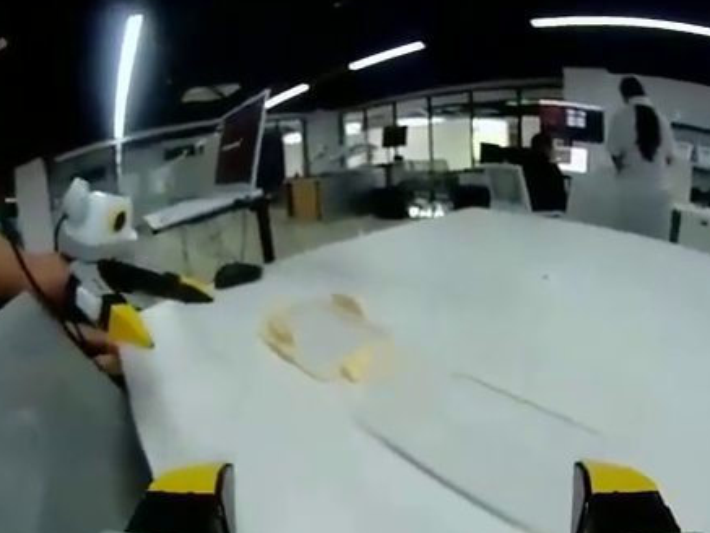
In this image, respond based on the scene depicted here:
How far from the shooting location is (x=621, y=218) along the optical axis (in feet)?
6.225

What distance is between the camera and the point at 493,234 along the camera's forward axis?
845mm

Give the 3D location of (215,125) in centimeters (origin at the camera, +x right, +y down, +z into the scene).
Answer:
(-246.3, -245.8, 528.8)

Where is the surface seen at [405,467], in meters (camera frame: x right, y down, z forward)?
(0.033, 0.142, 0.212)

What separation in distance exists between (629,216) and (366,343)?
2.405 m

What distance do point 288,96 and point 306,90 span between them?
1.126 ft

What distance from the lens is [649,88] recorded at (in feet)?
10.375

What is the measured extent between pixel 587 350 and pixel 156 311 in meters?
0.664

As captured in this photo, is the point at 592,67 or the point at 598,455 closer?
the point at 598,455

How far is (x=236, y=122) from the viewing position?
85.5cm

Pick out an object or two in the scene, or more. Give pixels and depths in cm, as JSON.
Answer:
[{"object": "container", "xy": [314, 338], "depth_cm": 40.5}]

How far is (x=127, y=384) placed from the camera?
33.5cm

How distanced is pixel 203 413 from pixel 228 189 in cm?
70.6

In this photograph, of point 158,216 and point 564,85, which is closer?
point 158,216

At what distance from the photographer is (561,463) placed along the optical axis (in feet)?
0.602

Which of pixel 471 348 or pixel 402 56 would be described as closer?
pixel 471 348

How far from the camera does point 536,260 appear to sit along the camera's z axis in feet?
2.027

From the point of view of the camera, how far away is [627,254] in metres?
0.636
